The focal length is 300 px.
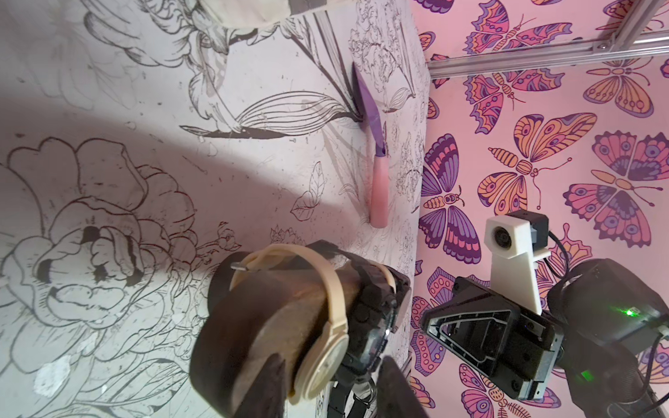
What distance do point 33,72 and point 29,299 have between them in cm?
7.9

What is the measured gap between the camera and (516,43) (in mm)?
726

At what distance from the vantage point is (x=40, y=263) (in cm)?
11.5

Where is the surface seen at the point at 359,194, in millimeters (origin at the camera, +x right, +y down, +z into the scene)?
(34, -19, 404)

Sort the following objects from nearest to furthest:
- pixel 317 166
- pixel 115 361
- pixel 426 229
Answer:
pixel 115 361, pixel 317 166, pixel 426 229

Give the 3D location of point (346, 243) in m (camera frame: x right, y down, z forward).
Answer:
(0.015, 0.040, 0.376)

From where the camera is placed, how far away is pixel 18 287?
10.9cm

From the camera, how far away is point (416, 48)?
651 mm

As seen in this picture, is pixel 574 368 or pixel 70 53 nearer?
pixel 70 53

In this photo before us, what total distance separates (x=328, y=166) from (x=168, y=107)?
0.183 metres

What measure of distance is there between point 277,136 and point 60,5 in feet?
0.458

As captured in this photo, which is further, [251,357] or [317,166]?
[317,166]

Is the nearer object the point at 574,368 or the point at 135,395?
the point at 135,395

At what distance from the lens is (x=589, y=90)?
2.287 feet

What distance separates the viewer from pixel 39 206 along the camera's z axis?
0.113 meters

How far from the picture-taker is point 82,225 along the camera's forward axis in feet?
0.413

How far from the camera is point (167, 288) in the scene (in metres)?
0.162

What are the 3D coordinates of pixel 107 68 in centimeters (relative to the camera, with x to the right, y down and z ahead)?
(-9.9, -5.7, 12.9)

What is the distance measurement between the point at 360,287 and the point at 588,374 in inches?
12.11

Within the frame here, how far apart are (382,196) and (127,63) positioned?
331 mm

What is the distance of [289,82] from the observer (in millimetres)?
247

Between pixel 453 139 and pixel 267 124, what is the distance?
2.352ft

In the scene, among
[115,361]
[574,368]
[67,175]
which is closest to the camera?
[67,175]
